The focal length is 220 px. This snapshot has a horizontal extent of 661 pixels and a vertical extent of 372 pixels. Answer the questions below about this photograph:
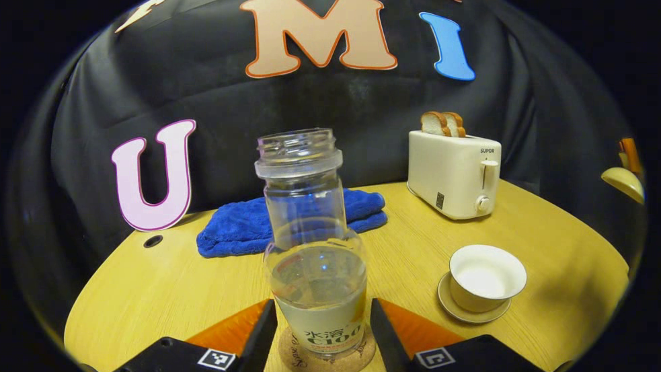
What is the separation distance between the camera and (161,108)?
364 millimetres

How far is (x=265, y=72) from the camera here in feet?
1.28

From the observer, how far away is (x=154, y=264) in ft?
0.88

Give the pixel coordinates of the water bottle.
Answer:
[316,262]

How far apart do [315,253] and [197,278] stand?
0.27 metres

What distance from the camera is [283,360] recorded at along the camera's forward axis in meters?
0.12

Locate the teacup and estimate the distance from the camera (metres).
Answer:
(487, 278), 0.161 metres

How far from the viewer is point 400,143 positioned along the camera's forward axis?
51.3 centimetres

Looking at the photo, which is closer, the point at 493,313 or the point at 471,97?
the point at 493,313

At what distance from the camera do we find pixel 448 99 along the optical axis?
18.17 inches

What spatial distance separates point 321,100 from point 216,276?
431 millimetres

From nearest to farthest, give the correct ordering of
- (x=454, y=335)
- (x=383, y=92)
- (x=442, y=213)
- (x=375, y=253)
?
1. (x=454, y=335)
2. (x=375, y=253)
3. (x=442, y=213)
4. (x=383, y=92)

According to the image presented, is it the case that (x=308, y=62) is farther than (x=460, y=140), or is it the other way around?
(x=308, y=62)

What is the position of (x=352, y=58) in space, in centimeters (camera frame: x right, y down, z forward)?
(4.9, -32.9, 40.4)

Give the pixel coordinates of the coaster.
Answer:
[327,363]

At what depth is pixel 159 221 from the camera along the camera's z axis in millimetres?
398

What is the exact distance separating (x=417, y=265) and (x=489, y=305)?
0.12m

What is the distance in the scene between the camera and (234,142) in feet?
1.48

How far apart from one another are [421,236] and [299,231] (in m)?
0.28

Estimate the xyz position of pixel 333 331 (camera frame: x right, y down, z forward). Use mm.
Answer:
(2, 96, 99)
